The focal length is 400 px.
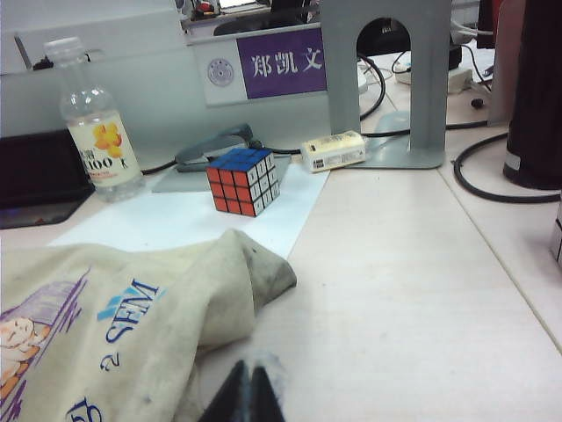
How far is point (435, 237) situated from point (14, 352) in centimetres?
35.7

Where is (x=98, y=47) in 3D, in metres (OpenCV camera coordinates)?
(-0.322, -0.278, 0.690)

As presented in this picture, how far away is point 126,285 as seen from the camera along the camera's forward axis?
0.33 metres

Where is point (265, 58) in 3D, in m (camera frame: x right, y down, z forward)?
(-0.028, -0.205, 0.544)

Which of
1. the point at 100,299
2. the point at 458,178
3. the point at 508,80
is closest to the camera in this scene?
the point at 100,299

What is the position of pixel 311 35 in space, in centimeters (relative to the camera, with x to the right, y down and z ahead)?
(3.3, -22.8, 52.6)

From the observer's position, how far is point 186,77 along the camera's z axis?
564mm

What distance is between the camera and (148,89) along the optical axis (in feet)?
1.89

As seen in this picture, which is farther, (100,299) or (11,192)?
(11,192)

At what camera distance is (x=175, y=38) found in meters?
0.67

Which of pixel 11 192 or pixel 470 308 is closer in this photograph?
pixel 470 308

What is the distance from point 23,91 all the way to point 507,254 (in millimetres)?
659

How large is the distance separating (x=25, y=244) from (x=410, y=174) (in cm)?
47.8

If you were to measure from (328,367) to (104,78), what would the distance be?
50.8cm

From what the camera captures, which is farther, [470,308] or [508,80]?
[508,80]

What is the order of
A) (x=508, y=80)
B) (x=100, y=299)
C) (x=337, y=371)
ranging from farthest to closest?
(x=508, y=80)
(x=100, y=299)
(x=337, y=371)

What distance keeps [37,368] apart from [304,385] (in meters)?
0.18

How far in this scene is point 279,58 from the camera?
0.54 metres

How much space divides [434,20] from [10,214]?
616 millimetres

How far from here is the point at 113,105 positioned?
0.52 metres

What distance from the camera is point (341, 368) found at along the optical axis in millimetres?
272

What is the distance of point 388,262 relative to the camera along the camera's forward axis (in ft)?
1.19

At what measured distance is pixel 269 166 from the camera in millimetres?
474
